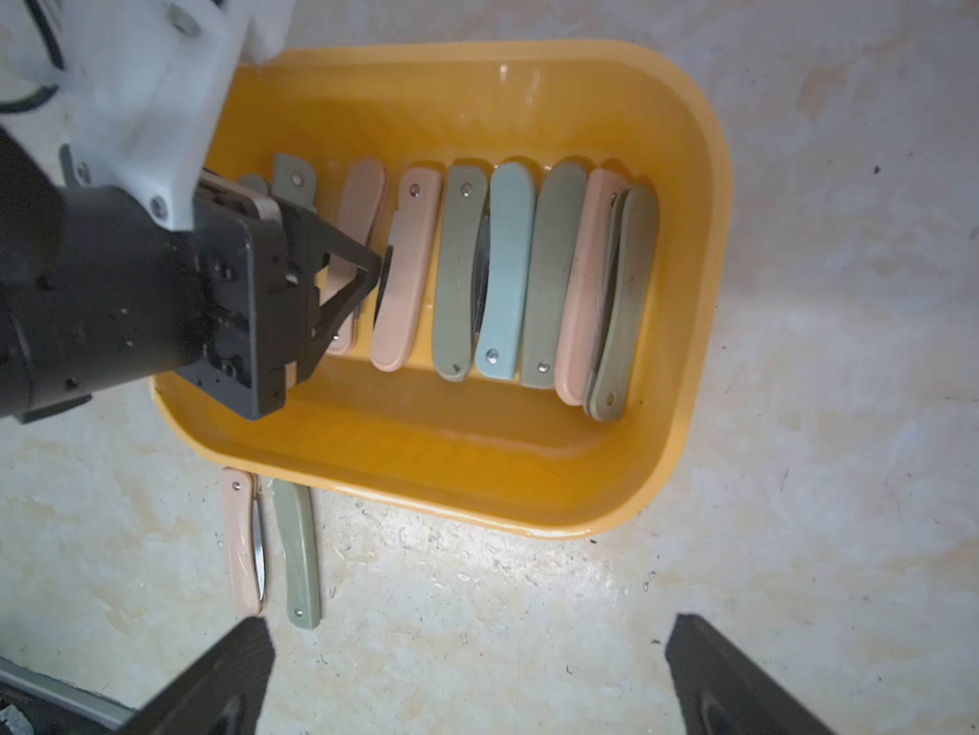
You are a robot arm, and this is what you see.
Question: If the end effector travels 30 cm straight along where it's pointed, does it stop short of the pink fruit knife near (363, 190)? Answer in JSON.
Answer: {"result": false}

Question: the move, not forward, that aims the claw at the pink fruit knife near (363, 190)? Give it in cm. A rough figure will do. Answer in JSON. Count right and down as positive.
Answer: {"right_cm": -6, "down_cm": -7}

